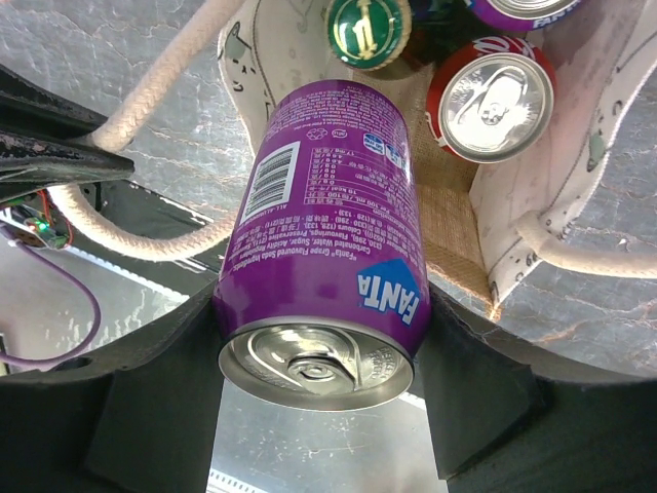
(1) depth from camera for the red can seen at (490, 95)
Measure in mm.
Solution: Its depth is about 196 mm.
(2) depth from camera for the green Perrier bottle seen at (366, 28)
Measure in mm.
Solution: Its depth is about 129 mm.
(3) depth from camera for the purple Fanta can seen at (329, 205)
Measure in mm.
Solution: Its depth is about 107 mm.
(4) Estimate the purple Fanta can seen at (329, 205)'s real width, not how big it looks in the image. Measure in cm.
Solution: I'd estimate 5.8 cm.
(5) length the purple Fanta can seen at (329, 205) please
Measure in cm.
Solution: Probably 11.7 cm.
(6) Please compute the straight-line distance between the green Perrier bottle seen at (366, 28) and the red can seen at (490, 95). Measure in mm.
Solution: That's roughly 95 mm.
